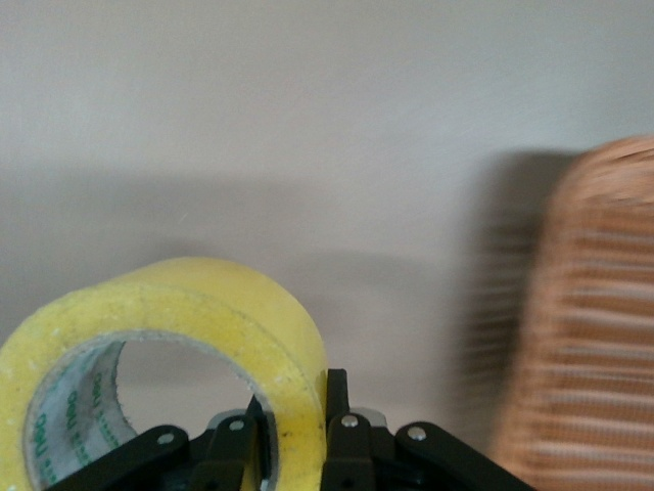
Check: the spot at pixel 476,36 nearer than 0.19 m to camera? Write 1 for yes and 0 for no.
Answer: 0
Who is nearer to the camera, the spot at pixel 605,50 or the spot at pixel 640,165?
Answer: the spot at pixel 640,165
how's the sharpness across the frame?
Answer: It's a bit soft overall, and the woven item on the right is noticeably blurred.
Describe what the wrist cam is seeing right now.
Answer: A black gripper at the bottom of the frame has a yellow roll of tape at its jaws, with one jaw through the roll's hole. A brown woven object, like wicker, is at the right edge. Behind them is a plain pale grey surface with soft shadows.
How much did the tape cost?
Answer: Can't tell from a photo.
What depth would a depth sensor at the camera report for the roll at 169,349? Roughly is fine.
Answer: 0.29 m
From this vantage point, how far off is the spot at pixel 511,203? Roughly is fine.
Answer: 0.27 m
